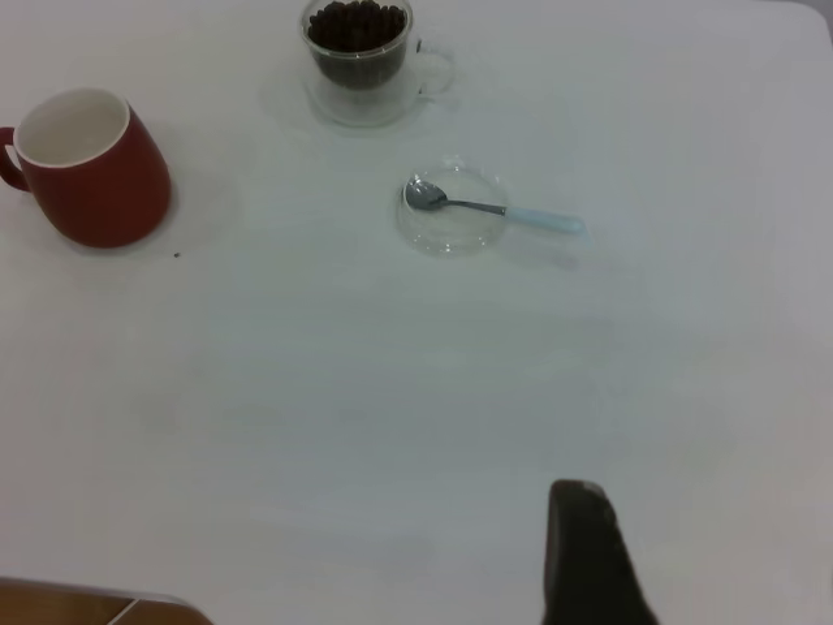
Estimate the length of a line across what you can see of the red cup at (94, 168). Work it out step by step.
Physical size ≈ 8.8 cm
Edge pixels: (39, 202), (149, 135)
Apparent size = √((149 − 39)² + (202 − 135)²) = 129 px
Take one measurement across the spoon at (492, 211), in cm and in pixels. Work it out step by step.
Physical size ≈ 13.6 cm
Edge pixels: (405, 189), (579, 234)
Apparent size = √((579 − 405)² + (234 − 189)²) = 180 px
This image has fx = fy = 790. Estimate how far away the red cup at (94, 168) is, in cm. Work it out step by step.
Distance = focal length × physical size / apparent size = 790 × 8.8 / 129 = 53.9 cm
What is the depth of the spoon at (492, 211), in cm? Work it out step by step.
Distance = focal length × physical size / apparent size = 790 × 13.6 / 180 = 59.7 cm
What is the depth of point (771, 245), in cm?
57.0
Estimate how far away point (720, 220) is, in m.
0.583
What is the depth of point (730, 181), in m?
0.602
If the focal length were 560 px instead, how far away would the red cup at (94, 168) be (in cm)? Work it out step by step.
Distance = focal length × physical size / apparent size = 560 × 8.8 / 129 = 38.2 cm
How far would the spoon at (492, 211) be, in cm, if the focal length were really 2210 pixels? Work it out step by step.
Distance = focal length × physical size / apparent size = 2210 × 13.6 / 180 = 167.0 cm
